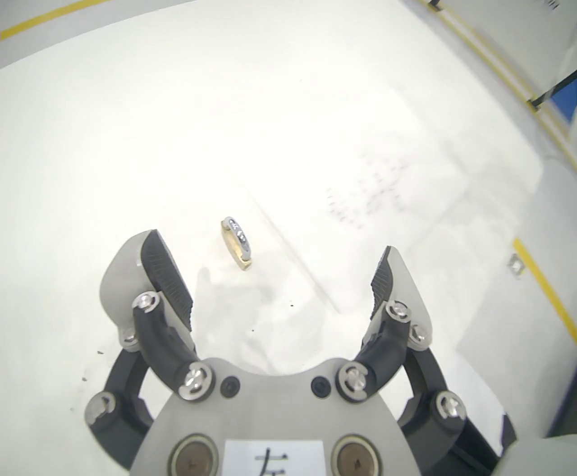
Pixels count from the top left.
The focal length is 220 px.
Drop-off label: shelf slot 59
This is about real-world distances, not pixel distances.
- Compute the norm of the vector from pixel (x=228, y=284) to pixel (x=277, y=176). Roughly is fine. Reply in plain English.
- In the real scene, pixel (x=228, y=284) and pixel (x=277, y=176) are separated by 13 cm, point to point.
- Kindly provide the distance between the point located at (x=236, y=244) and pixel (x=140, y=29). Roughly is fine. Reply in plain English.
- Taking depth into account, the point located at (x=236, y=244) and pixel (x=140, y=29) are 32 cm apart.
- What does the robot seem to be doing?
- It seems to be reaching to pick up a small ring-shaped object.
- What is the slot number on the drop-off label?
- Slot 59
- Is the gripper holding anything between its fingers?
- No, it's empty.
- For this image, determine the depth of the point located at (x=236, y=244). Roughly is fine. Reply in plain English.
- The camera's distance to the point located at (x=236, y=244) comes out to 20 cm.
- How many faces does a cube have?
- Six faces
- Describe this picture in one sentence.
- A two-fingered robot gripper is held over a white surface where a small gold and silver ring-shaped object lies.
